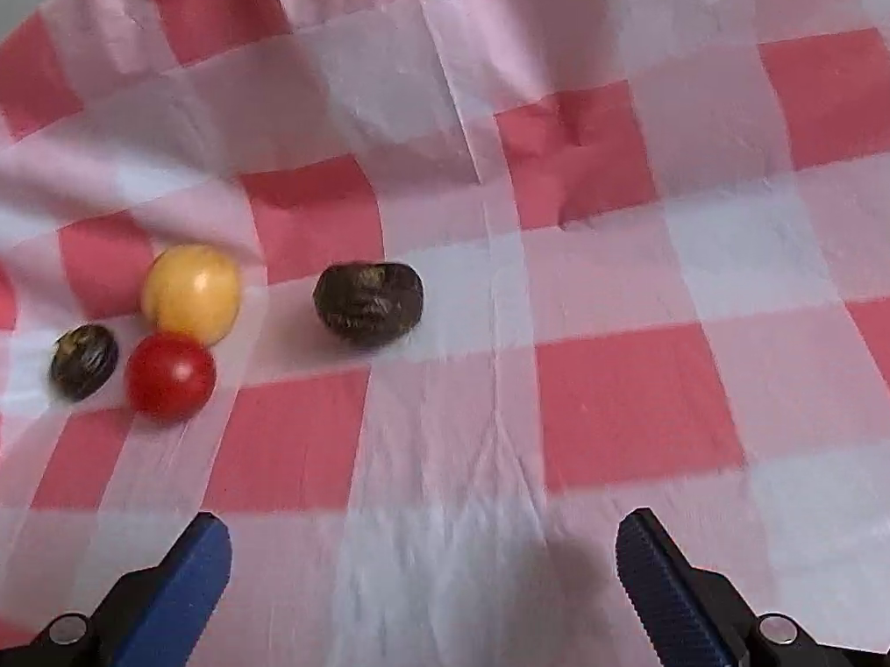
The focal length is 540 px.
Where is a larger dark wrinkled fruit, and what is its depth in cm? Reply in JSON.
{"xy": [368, 306], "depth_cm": 17.6}
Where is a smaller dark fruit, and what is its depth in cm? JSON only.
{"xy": [83, 360], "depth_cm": 22.9}
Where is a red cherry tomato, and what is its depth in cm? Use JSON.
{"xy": [171, 376], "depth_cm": 18.5}
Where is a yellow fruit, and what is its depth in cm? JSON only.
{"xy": [191, 293], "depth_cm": 20.2}
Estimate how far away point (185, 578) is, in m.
0.09
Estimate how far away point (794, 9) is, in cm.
12.3
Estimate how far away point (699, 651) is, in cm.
7.0
